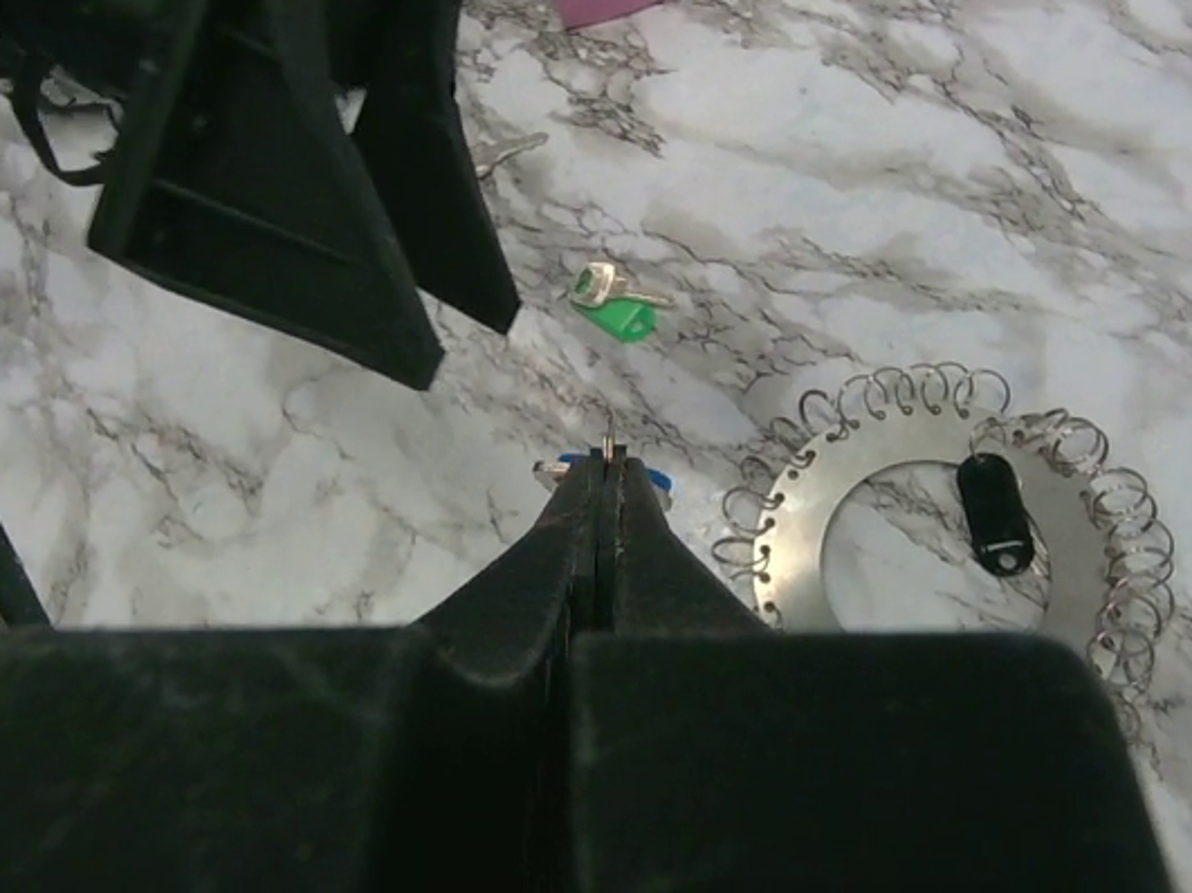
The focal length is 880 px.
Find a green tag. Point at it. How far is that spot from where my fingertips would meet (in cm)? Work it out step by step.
Where the fingertips would meet: pixel (611, 476), depth: about 14.9 cm
Green tag: pixel (629, 321), depth: about 42.1 cm
Ahead = object depth - fingertip depth = 42.1 - 14.9 = 27.2 cm
Right of the fingertips: about -0.3 cm
Down from the fingertips: about -3.8 cm
Straight-line distance = sqrt(ahead^2 + right^2 + down^2) = sqrt(27.2^2 + (-0.3)^2 + (-3.8)^2) = 27.5 cm
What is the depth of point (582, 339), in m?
0.424
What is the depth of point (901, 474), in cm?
36.6
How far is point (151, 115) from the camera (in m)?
0.199
